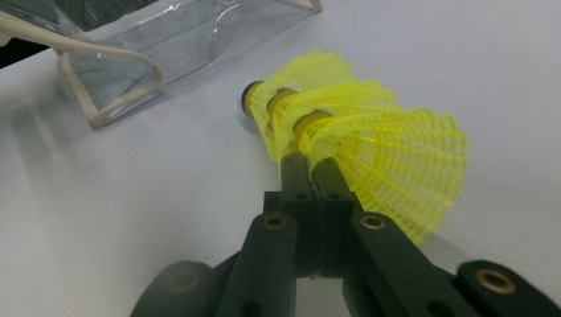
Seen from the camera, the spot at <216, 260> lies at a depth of 14 centimetres.
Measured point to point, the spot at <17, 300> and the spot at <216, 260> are 11 centimetres apart.
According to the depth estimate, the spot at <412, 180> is 13 centimetres from the camera.
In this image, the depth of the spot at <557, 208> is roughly 12 centimetres.
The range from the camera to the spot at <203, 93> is 24 centimetres.
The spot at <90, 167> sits 21 centimetres from the camera.
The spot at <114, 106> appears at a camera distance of 23 centimetres.
